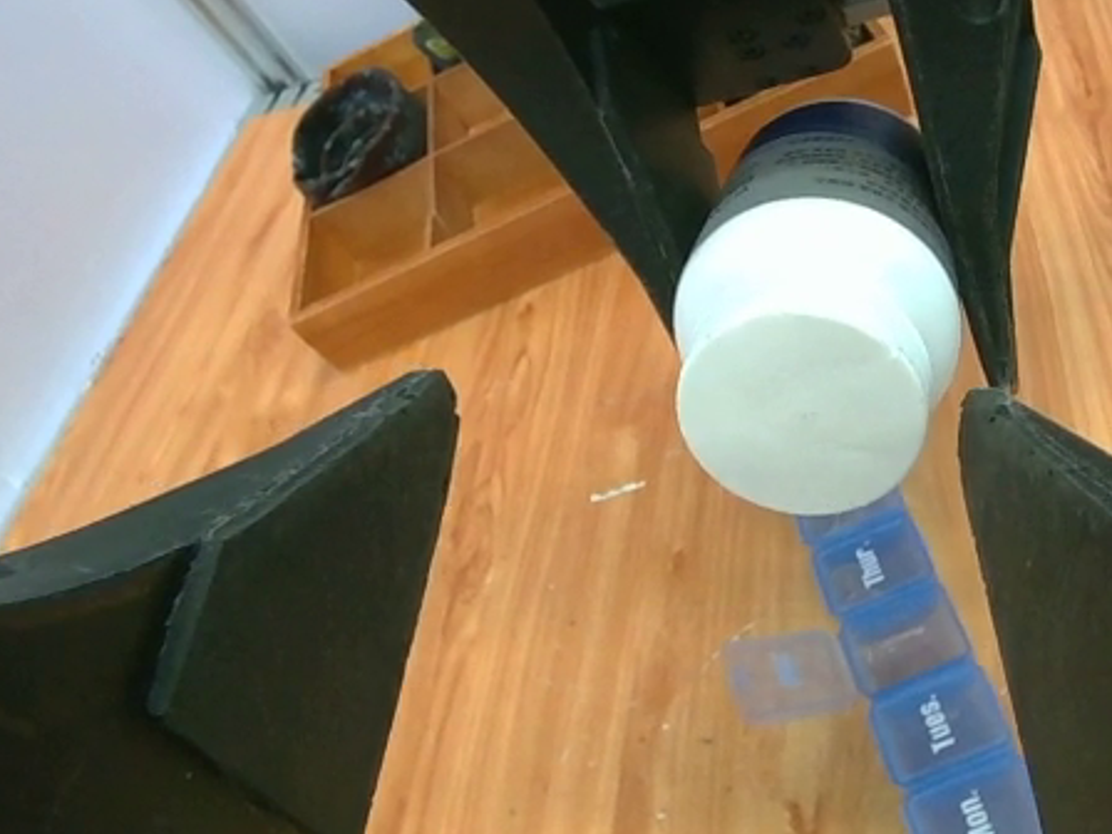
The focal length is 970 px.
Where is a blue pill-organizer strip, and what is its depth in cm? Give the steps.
Pixel: (937, 716)
Opposite edges: (870, 710), (979, 669)
Apparent size = sqrt((979 - 870)**2 + (710 - 669)**2) = 116 px
Physical size ~ 3.7 cm
Depth = focal length * physical size / apparent size = 970 * 3.7 / 116 = 30.9 cm
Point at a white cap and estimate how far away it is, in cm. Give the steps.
Pixel: (805, 403)
Opposite edges: (678, 404), (932, 404)
Apparent size = 932 - 678 = 254 px
Physical size ~ 3.8 cm
Depth = focal length * physical size / apparent size = 970 * 3.8 / 254 = 14.5 cm
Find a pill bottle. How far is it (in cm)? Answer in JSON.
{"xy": [815, 304], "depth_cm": 14.1}
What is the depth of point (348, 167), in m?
0.563
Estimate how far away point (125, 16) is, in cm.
75.1
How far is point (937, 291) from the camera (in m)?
0.159
